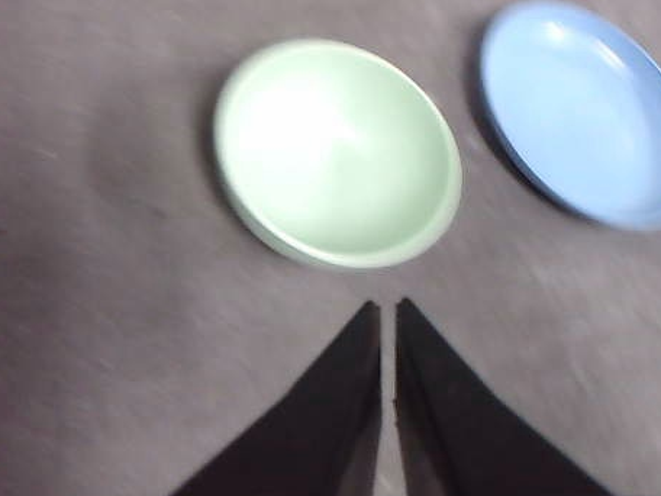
From the hand's current position, the blue plate at [592, 113] is to the right.
In camera coordinates, the green bowl at [337, 151] has a depth of 400 mm.
Measured against the claw, the green bowl at [337, 151] lies left.
Along the tool axis, the blue plate at [592, 113] sits beyond the tool tip by 408 mm.
